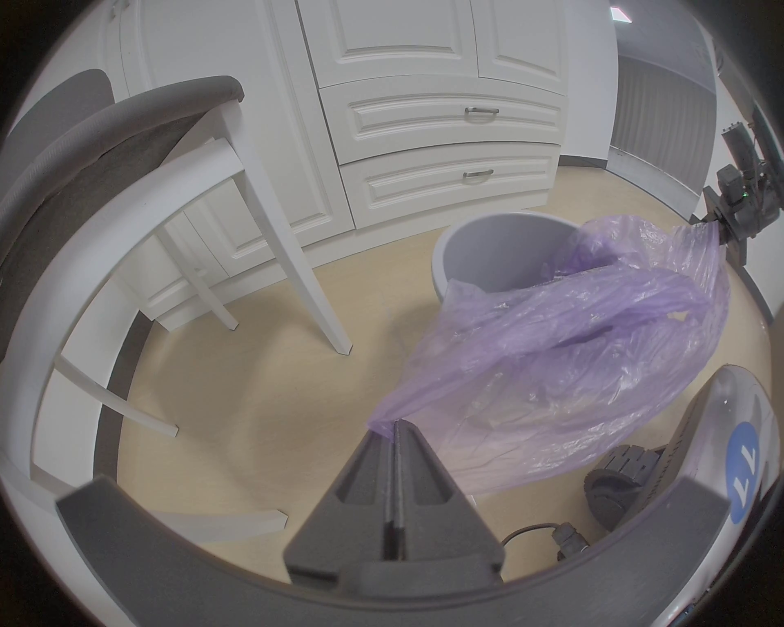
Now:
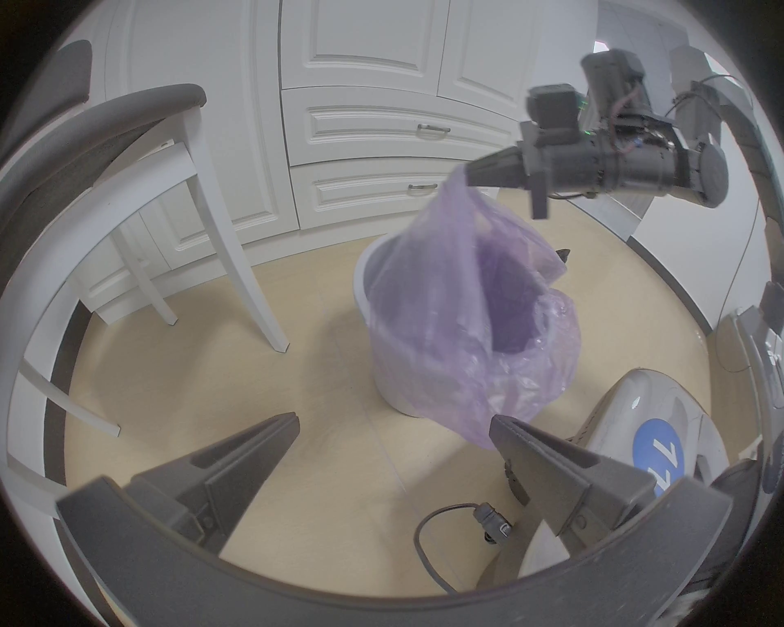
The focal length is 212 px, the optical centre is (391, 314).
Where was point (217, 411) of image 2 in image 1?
[278, 414]
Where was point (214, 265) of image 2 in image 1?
[274, 270]
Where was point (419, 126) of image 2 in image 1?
[466, 110]
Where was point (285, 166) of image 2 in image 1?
[334, 165]
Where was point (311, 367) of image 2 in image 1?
[376, 370]
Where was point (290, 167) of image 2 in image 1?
[340, 165]
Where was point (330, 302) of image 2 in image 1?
[393, 301]
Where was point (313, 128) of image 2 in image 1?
[357, 123]
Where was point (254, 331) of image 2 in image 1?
[315, 333]
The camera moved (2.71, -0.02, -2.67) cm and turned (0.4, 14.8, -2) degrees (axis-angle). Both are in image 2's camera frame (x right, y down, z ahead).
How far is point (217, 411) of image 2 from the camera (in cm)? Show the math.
Same point in image 1: (278, 414)
Lens distortion: too large to triangulate
Depth by eye ~ 30.8 cm
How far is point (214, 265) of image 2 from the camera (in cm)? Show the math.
Same point in image 1: (274, 270)
Lens distortion: too large to triangulate
Depth by eye ~ 49.8 cm
